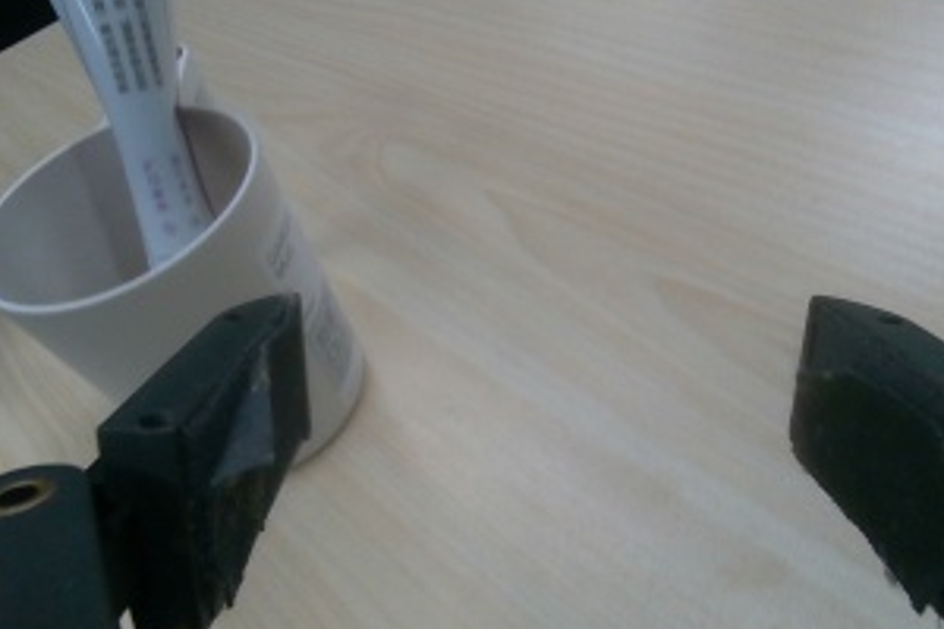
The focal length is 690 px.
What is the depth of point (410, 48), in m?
0.391
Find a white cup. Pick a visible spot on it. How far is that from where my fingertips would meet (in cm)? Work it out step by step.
Where the fingertips would meet: at (540, 325), depth: about 11.2 cm
White cup: at (114, 312), depth: about 15.5 cm
Ahead = object depth - fingertip depth = 15.5 - 11.2 = 4.3 cm
Right of the fingertips: about -9.3 cm
Down from the fingertips: about 0.0 cm
Distance = sqrt(ahead^2 + right^2 + down^2) = sqrt(4.3^2 + (-9.3)^2 + 0.0^2) = 10.2 cm
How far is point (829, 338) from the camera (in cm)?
9.0
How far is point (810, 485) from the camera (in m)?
0.191
